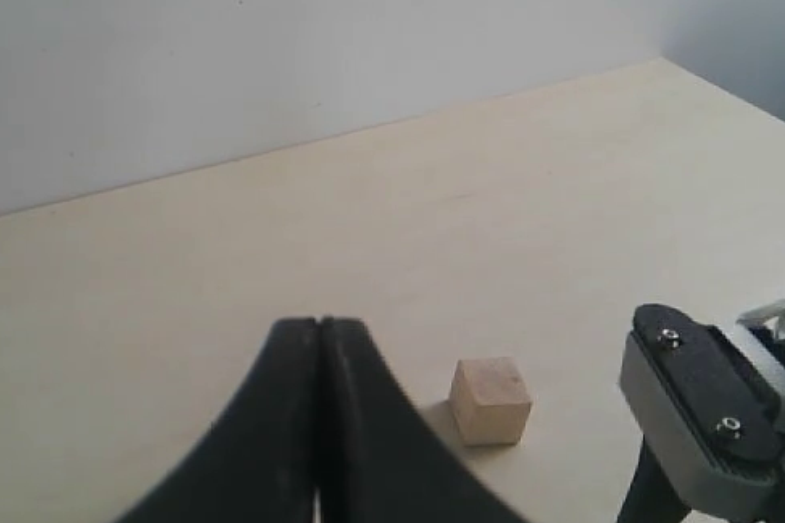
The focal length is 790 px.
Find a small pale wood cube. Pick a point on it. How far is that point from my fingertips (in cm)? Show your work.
Where the fingertips would meet: pixel (328, 377), depth ≈ 12.0 cm
Small pale wood cube: pixel (490, 402), depth ≈ 50.0 cm
Forward = object depth - fingertip depth = 50.0 - 12.0 = 38.0 cm
Right of the fingertips ≈ 10.7 cm
Down from the fingertips ≈ 11.7 cm
Straight-line distance = sqrt(forward^2 + right^2 + down^2) = sqrt(38.0^2 + 10.7^2 + 11.7^2) = 41.2 cm
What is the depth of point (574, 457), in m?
0.524
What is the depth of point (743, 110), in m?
0.950
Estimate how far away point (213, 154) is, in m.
0.753
